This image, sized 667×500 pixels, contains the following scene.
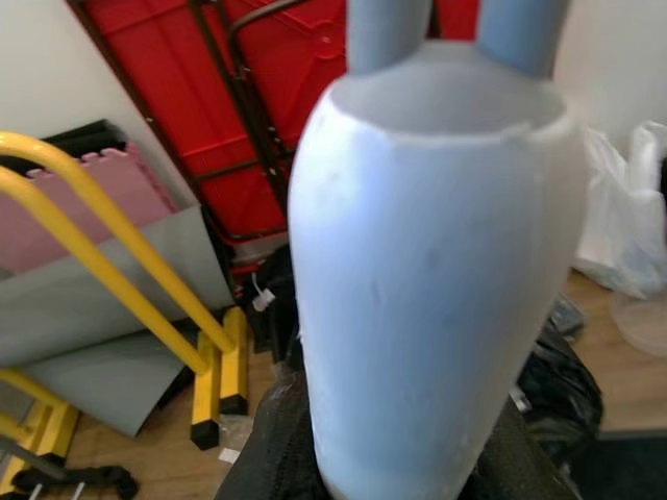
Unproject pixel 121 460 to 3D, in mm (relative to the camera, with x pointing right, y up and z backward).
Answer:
(-505, -508, -993)

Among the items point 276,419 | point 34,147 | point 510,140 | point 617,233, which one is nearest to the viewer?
point 510,140

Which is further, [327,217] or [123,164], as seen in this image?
[123,164]

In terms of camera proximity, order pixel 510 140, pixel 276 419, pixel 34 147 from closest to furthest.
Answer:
pixel 510 140 < pixel 276 419 < pixel 34 147

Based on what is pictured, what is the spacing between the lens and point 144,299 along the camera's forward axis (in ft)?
2.86

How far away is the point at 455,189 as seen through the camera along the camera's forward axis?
1.88 inches

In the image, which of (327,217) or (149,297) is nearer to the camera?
(327,217)

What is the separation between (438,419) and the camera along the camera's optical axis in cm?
6.0

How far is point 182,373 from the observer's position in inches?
42.04

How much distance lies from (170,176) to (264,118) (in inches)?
13.26

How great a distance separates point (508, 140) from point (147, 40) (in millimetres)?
917

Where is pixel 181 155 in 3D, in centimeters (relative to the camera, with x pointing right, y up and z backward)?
(-34.7, 20.6, -95.3)

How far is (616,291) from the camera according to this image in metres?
0.92

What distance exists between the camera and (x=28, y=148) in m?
0.68

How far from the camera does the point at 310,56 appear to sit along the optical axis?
814 millimetres

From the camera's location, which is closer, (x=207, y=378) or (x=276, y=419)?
(x=276, y=419)

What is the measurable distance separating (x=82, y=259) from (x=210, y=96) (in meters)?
0.40

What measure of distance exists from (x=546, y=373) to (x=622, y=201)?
0.44 m

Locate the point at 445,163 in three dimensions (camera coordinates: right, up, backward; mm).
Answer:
(13, 9, -48)

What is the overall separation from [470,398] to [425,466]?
0.02 metres

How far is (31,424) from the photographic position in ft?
3.50

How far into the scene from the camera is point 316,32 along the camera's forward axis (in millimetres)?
783

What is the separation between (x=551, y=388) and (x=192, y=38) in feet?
2.86
